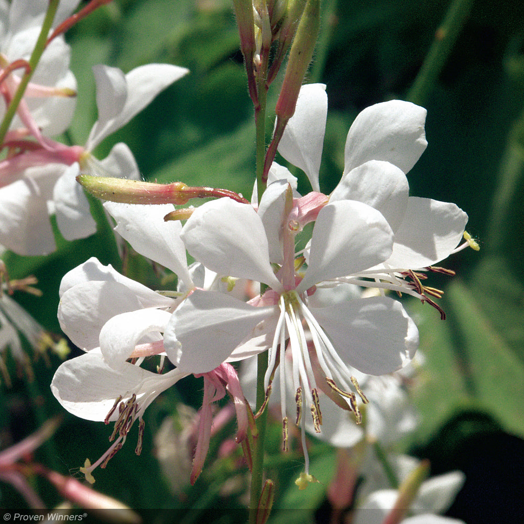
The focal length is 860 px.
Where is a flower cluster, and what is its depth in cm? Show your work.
Location: (287, 279)
Opposite edges: (58, 399), (451, 204)
Size in pixels = √((451 - 58)² + (399 - 204)²) = 439 px
True size ≈ 5.4 cm
Depth = focal length × true size / size in pixels = 860 × 5.4 / 439 = 10.6 cm
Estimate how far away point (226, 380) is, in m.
0.108
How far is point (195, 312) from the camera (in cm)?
9.7
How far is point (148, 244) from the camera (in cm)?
11.2
